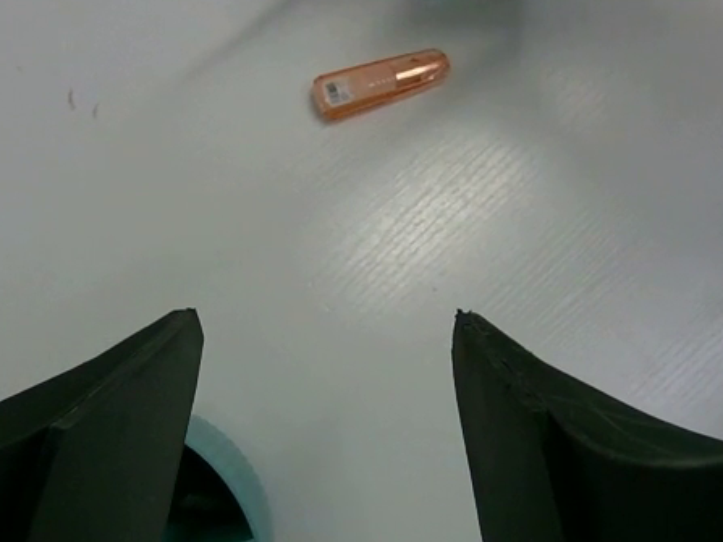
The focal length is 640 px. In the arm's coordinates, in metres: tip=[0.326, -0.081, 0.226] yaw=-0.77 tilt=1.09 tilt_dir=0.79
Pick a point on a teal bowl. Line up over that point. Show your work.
Teal bowl: at (249, 507)
Spot straight below the gripper: (332, 363)
Gap right in the image ≈ -0.036 m
Gap up in the image ≈ -0.066 m
Image right, in the arm's axes = (cos(yaw), sin(yaw)) = (cos(-0.77), sin(-0.77)) = (0.718, -0.696)
Image up, in the arm's axes = (-sin(yaw), cos(yaw)) = (0.696, 0.718)
Move = gap right × image right + gap up × image up = -0.036 × (0.718, -0.696) + (-0.066) × (0.696, 0.718) = (-0.072, -0.022) m
Target = tip + move = (0.326, -0.081) + (-0.072, -0.022) = (0.254, -0.103) m
Length of the move = √((-0.072)² + (-0.022)²) = 0.075 m
Already lined up (within 0.02 m)? 0.075 ≥ 0.02, so no
